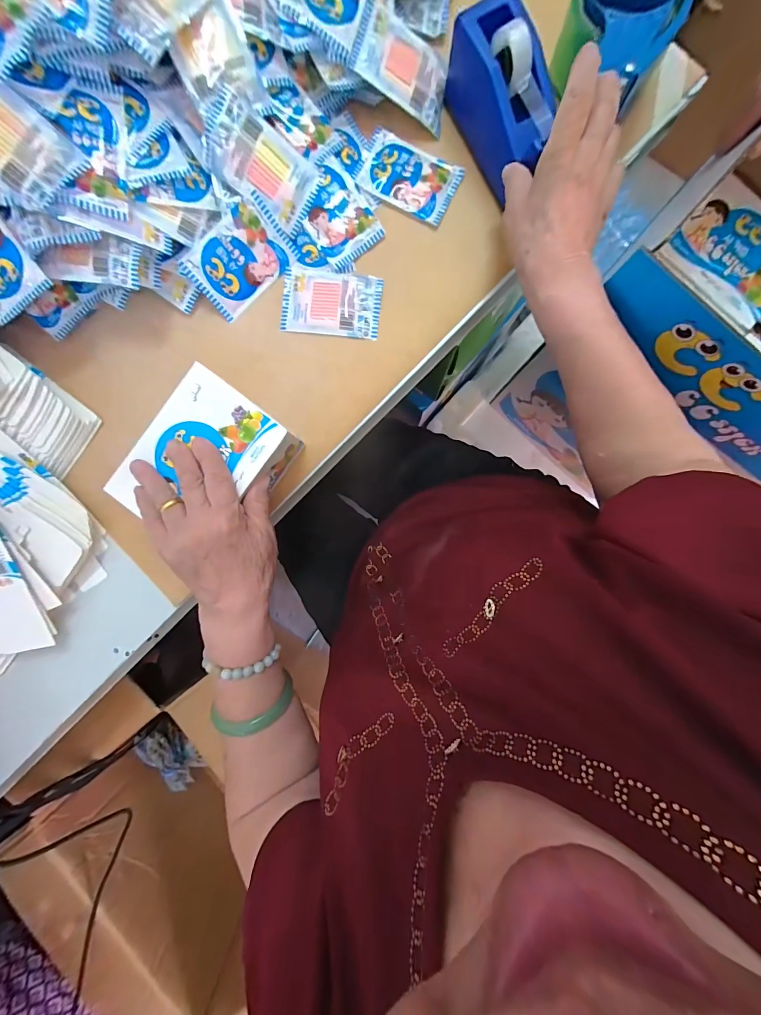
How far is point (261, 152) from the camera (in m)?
0.335
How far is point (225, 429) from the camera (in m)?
0.305
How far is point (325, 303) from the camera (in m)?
0.370
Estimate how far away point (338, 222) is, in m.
0.355
